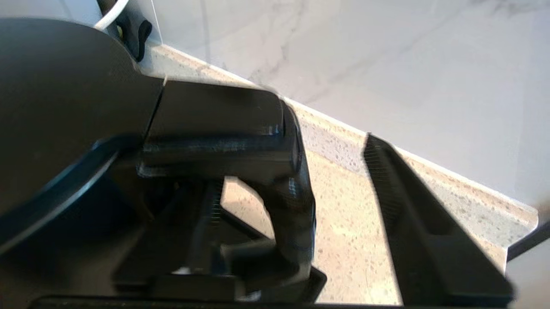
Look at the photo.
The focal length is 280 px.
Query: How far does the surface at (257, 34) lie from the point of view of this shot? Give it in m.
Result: about 0.299 m
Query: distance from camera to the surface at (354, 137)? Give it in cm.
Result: about 28.3 cm
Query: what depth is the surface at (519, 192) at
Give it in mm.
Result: about 240 mm
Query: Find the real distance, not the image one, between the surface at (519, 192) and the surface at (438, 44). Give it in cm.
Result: about 14.9 cm
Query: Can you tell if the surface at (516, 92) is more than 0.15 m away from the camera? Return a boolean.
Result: true
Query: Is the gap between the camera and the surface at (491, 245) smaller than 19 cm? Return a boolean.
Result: false
